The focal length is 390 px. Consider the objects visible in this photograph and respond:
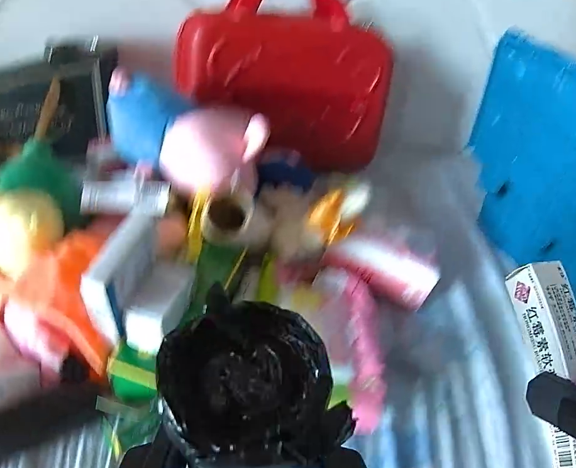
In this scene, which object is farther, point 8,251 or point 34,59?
point 34,59

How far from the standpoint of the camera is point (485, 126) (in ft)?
1.574

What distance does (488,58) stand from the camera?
26.45 inches

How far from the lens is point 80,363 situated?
237 millimetres

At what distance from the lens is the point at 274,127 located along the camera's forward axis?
1.662 feet

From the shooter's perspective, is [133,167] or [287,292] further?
[133,167]

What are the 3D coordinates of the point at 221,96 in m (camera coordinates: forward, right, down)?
(0.466, -0.079, -0.177)

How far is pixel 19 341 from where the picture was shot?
23.6cm

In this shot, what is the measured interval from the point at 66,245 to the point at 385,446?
11.94 inches

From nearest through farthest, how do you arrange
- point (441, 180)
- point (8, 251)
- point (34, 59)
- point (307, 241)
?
1. point (8, 251)
2. point (307, 241)
3. point (34, 59)
4. point (441, 180)

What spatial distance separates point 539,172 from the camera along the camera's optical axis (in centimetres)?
37.4

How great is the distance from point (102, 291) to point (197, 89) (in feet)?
1.100

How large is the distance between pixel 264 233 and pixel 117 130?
7.19 inches

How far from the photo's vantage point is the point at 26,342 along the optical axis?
9.12 inches

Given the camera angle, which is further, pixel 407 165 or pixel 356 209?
pixel 407 165

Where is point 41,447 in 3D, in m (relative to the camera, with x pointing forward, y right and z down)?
(0.210, -0.182, 0.151)

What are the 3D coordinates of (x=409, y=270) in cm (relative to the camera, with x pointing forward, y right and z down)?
(36.3, 11.9, 3.1)

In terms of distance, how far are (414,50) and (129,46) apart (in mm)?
495

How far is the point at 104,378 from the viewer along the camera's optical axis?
24.3cm

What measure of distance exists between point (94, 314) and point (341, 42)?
1.423ft

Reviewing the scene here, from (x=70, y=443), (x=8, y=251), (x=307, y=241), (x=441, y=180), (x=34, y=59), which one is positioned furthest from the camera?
(x=441, y=180)

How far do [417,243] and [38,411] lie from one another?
0.375 meters

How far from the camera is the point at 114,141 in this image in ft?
1.218
